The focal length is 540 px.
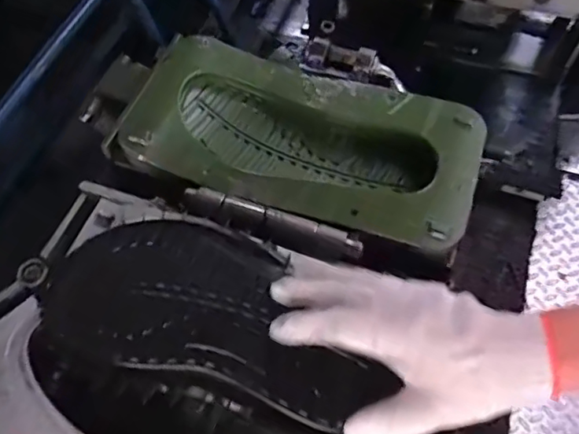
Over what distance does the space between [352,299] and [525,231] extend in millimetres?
377

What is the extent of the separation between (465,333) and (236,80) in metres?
0.348

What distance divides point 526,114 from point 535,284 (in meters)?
0.663

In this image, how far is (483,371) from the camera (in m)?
0.319

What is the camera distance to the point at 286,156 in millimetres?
537

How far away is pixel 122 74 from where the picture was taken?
56.5cm

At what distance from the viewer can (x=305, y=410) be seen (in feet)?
1.176

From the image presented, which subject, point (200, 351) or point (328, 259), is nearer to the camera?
point (200, 351)

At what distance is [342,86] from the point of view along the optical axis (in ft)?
1.806

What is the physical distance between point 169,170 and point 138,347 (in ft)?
0.574

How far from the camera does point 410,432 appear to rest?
329 millimetres

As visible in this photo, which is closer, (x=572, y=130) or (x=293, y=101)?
(x=293, y=101)

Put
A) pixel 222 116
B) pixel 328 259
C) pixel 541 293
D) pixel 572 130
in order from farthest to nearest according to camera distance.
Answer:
1. pixel 572 130
2. pixel 541 293
3. pixel 222 116
4. pixel 328 259

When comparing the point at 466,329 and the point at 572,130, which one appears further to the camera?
the point at 572,130

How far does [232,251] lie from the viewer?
0.418 m

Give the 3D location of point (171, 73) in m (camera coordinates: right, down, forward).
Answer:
(-0.121, -0.147, 0.551)

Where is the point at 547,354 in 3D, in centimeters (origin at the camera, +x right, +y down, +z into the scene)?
(14.7, 7.9, 31.9)

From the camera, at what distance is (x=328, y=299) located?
36.1 centimetres

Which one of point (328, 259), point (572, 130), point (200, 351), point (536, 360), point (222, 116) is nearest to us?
point (536, 360)

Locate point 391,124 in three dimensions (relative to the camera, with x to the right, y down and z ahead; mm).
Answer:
(97, -89, 526)

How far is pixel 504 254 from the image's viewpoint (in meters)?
0.629

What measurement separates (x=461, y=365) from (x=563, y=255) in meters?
1.147

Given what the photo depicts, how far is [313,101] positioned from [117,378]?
0.323 metres
